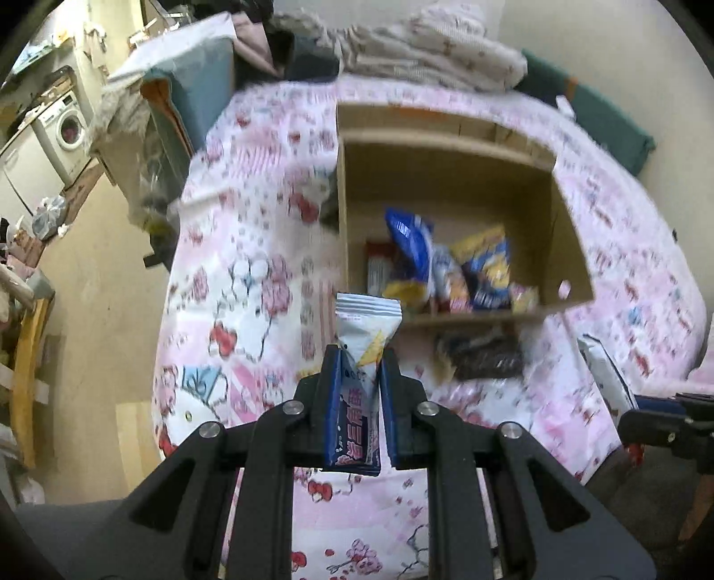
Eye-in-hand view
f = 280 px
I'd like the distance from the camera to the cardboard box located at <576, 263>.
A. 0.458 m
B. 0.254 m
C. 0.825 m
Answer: B
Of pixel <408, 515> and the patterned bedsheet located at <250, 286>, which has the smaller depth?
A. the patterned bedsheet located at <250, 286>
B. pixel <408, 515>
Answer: B
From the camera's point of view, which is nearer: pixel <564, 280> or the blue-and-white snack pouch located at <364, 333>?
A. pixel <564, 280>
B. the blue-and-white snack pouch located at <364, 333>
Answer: B
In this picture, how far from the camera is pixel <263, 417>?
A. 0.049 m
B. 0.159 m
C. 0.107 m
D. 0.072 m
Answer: D
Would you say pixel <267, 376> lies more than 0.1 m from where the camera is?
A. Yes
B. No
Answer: A
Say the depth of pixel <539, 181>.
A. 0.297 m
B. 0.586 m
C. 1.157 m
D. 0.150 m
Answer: A
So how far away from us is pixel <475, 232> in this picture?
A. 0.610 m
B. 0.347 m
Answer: B
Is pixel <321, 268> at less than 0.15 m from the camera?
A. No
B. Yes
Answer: A
